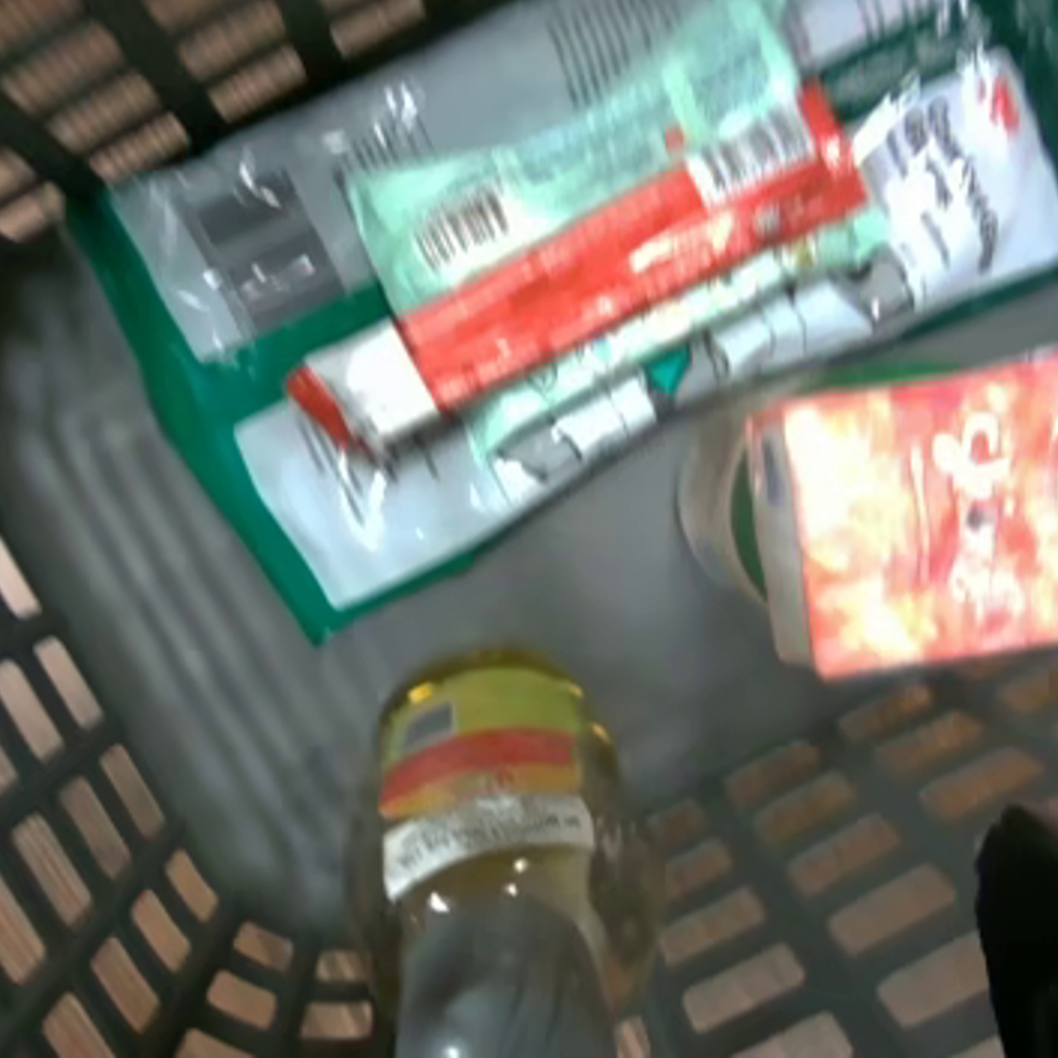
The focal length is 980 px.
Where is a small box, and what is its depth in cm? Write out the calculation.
Location: (963, 493)
Edges: (947, 375), (987, 654)
Size in the image = sqrt((987 - 947)**2 + (654 - 375)**2) = 282 px
Physical size ~ 5.3 cm
Depth = focal length * physical size / size in the image = 980 * 5.3 / 282 = 18.4 cm
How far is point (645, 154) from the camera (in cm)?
24.3
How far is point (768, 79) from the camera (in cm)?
24.2
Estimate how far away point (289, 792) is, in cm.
29.9
